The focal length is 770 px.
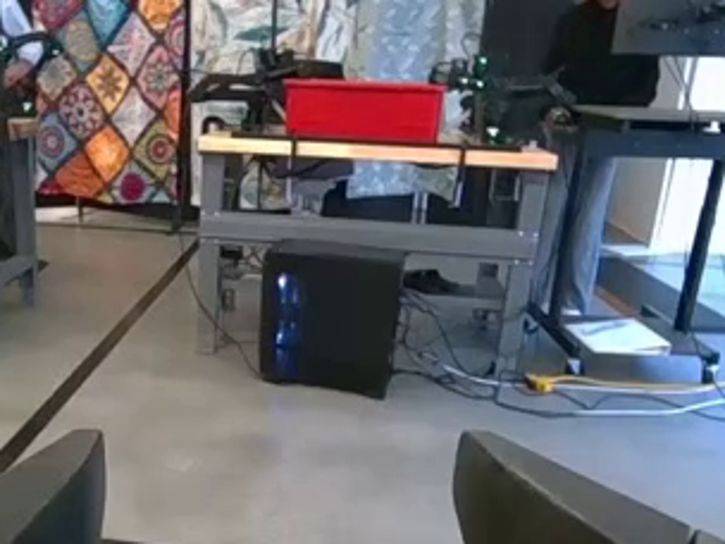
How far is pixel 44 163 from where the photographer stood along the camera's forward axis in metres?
5.172

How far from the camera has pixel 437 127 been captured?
2776mm

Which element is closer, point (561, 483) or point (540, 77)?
point (561, 483)

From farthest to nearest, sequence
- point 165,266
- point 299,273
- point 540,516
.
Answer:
point 165,266 → point 299,273 → point 540,516

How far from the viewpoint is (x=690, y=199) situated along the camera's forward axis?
18.020ft

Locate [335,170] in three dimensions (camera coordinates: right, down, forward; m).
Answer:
(-0.114, -0.370, 2.921)

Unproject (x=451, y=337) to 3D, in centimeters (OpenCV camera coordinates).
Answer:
(34.5, 27.1, 324.3)

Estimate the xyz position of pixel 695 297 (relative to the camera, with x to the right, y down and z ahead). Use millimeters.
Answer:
(1288, 111, 3355)

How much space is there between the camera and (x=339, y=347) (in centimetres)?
273.2

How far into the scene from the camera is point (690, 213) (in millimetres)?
5520

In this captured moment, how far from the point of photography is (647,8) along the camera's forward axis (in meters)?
2.952

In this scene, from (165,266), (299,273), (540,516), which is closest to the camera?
(540,516)

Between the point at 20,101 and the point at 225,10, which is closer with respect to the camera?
the point at 20,101

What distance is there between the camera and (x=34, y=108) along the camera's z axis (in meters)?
3.333

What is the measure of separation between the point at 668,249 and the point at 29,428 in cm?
453.6

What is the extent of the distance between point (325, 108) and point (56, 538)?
2.749m

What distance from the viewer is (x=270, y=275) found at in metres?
2.726

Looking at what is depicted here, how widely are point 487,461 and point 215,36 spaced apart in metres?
5.174

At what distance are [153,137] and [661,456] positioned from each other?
373.0cm

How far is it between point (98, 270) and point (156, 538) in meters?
2.471

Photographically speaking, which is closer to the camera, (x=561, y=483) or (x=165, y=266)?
(x=561, y=483)

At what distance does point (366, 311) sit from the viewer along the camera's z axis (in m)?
2.692

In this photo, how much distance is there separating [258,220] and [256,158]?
0.224 metres
